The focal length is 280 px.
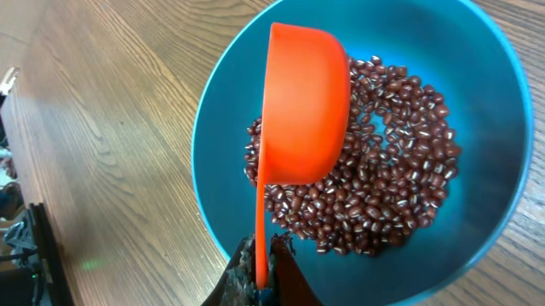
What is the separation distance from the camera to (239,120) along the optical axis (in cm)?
20.2

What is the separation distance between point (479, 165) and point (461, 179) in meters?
0.01

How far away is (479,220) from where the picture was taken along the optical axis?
0.370 feet

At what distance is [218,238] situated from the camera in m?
0.16

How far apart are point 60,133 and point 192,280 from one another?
1.398 ft

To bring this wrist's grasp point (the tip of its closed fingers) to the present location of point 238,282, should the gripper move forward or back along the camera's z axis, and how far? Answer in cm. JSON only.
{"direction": "back", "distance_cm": 3.2}

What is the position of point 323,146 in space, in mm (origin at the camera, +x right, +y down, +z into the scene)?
(17, -2, 91)

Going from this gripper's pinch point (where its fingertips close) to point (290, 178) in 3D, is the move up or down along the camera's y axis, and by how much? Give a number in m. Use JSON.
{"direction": "up", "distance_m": 0.026}

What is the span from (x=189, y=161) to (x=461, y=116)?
27.0 centimetres

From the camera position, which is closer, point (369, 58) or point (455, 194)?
point (455, 194)

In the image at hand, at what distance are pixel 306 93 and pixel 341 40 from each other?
115mm

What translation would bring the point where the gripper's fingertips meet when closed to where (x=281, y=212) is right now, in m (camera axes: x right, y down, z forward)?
(0.008, 0.007, 0.093)

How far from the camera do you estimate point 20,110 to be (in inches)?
25.57

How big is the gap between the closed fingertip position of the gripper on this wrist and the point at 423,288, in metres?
0.06

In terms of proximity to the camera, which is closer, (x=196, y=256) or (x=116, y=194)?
(x=196, y=256)

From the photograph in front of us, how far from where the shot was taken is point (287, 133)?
3.46 inches

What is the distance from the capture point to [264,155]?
88 millimetres

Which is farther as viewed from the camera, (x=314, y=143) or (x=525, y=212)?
(x=525, y=212)

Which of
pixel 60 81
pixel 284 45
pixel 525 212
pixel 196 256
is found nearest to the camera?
pixel 284 45

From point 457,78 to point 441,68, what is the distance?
0.01m

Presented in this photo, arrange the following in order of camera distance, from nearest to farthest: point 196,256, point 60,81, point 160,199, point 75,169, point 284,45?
point 284,45, point 196,256, point 160,199, point 75,169, point 60,81

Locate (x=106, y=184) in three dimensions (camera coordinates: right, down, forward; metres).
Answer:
(-0.248, 0.049, 0.415)

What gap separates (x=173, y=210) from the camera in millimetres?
331

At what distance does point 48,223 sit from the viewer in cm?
48.5

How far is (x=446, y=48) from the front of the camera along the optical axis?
5.56 inches

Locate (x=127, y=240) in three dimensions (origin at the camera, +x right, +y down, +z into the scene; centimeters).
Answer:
(-19.2, 12.0, 36.8)

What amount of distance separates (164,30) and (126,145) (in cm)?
17.6
